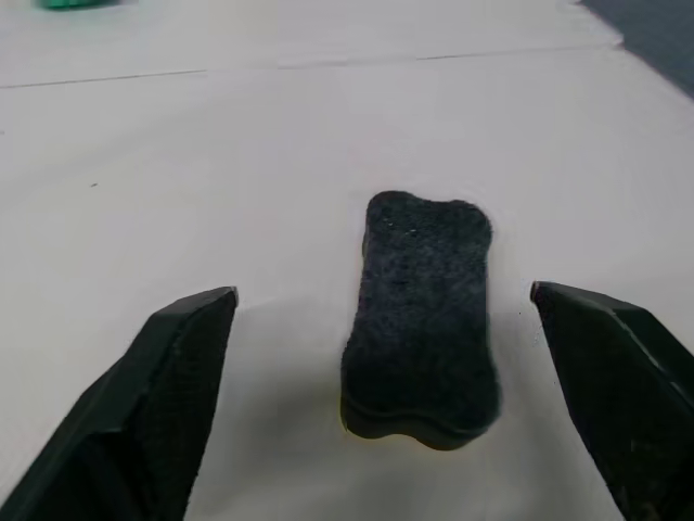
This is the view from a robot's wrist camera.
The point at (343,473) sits 4 inches from the camera.
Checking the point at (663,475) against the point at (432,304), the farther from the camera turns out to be the point at (432,304).
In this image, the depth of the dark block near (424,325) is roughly 4 inches.
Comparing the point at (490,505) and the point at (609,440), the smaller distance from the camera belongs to the point at (609,440).
